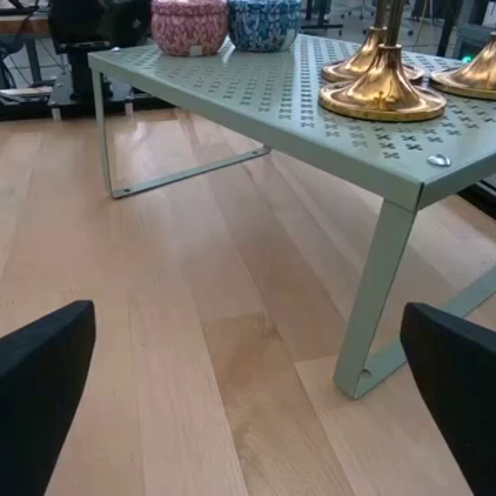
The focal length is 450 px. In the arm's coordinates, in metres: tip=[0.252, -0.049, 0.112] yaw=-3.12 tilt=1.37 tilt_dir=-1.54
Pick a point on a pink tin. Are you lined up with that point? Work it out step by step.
Pink tin: pixel (190, 28)
Where the gripper would land if lowered straight down: below the image
Offset right in the image ≈ -0.028 m
Offset up in the image ≈ 0.306 m
Image right, in the arm's axes = (cos(yaw), sin(yaw)) = (cos(-3.12), sin(-3.12)) = (-1.000, -0.022)
Image up, in the arm's axes = (-sin(yaw), cos(yaw)) = (0.022, -1.000)
Move = offset right × image right + offset up × image up = -0.028 × (-1.000, -0.022) + 0.306 × (0.022, -1.000) = (0.035, -0.305) m
Target = tip + move = (0.252, -0.049) + (0.035, -0.305) = (0.287, -0.354) m
Distance to move = √(0.035² + (-0.305)²) = 0.307 m
Lined up (within 0.02 m)? 0.307 ≥ 0.02, so no
